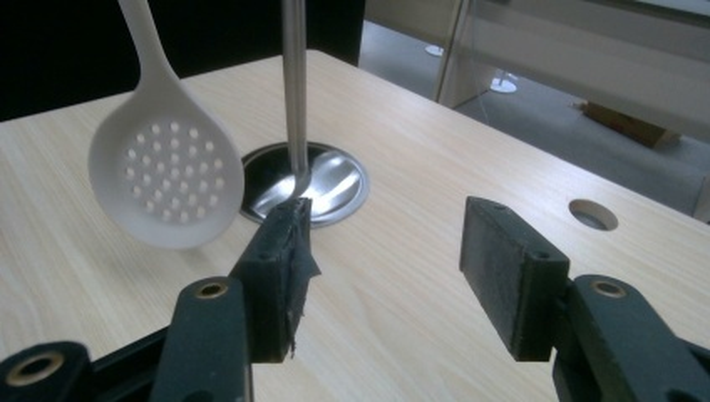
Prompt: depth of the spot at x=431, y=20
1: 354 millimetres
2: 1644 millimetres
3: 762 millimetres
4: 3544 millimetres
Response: 2: 1644 millimetres

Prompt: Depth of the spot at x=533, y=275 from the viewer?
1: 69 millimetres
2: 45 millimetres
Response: 1: 69 millimetres

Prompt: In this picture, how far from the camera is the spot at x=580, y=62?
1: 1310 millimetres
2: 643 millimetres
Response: 1: 1310 millimetres

